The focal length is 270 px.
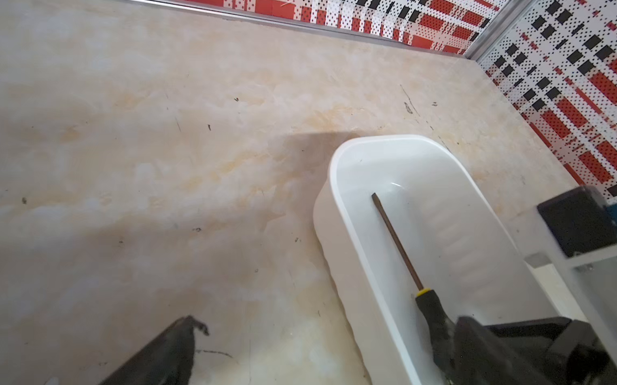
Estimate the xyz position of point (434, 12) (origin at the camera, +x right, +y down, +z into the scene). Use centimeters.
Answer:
(27.6, -36.8, 56.0)

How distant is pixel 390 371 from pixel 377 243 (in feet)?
0.378

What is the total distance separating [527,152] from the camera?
0.513m

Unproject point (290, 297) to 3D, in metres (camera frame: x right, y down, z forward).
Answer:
(-0.014, 0.079, 0.227)

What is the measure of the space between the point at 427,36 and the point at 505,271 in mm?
558

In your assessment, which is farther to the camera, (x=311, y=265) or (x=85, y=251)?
(x=311, y=265)

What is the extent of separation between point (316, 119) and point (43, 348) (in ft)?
0.986

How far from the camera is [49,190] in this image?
20.4 cm

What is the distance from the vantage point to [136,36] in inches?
12.54

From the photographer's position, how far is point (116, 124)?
0.249 m

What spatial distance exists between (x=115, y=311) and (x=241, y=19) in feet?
1.318

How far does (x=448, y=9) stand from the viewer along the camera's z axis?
565mm

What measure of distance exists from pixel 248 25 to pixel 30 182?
34.0 cm

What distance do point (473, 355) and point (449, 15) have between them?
0.705 m

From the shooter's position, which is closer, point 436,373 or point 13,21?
point 436,373

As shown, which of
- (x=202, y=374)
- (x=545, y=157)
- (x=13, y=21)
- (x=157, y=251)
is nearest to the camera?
(x=202, y=374)

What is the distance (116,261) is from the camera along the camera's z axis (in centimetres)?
19.8

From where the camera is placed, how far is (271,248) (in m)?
0.242

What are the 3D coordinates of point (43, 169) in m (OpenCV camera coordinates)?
(-0.196, -0.017, 0.210)

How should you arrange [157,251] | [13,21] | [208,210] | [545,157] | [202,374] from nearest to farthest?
[202,374] < [157,251] < [208,210] < [13,21] < [545,157]

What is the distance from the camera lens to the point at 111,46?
29.6 cm

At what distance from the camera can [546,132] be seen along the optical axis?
0.611 m

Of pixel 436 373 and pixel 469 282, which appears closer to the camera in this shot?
pixel 436 373
